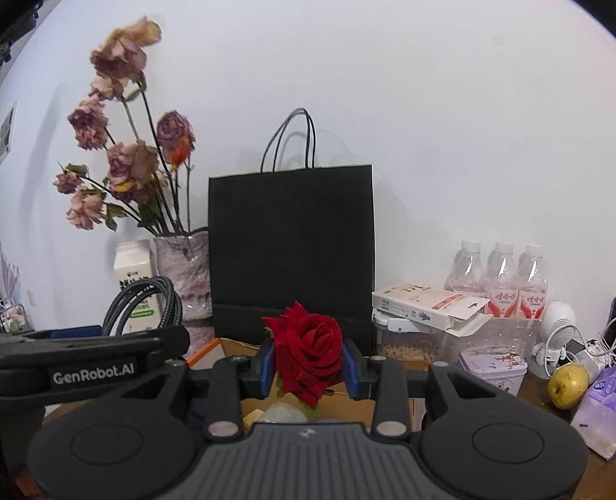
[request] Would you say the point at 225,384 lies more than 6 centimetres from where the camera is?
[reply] Yes
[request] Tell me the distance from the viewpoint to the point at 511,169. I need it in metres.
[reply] 0.365 metres
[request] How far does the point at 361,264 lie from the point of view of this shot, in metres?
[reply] 0.357 metres
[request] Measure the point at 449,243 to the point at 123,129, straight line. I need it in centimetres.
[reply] 78.3 centimetres
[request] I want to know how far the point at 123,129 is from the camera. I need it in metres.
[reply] 0.543 metres
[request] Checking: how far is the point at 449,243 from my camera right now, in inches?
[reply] 17.0 inches
